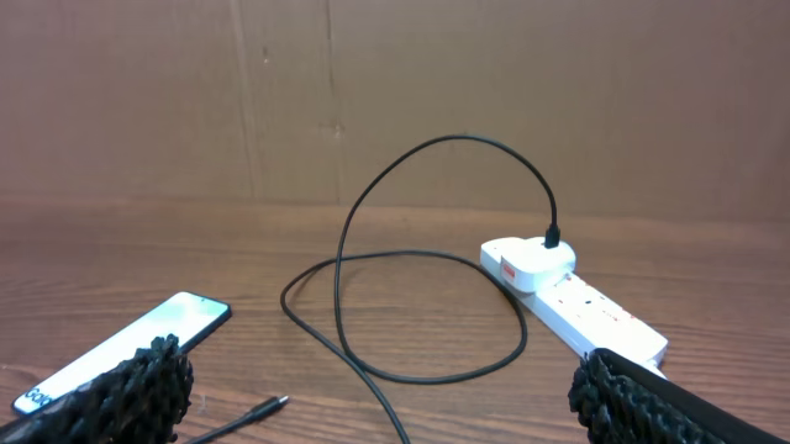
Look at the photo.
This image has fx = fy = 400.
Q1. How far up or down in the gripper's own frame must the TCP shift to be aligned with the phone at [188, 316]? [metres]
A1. down by 0.177

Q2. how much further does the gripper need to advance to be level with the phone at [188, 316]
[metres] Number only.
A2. 0.243

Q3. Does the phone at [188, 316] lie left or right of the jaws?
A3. left

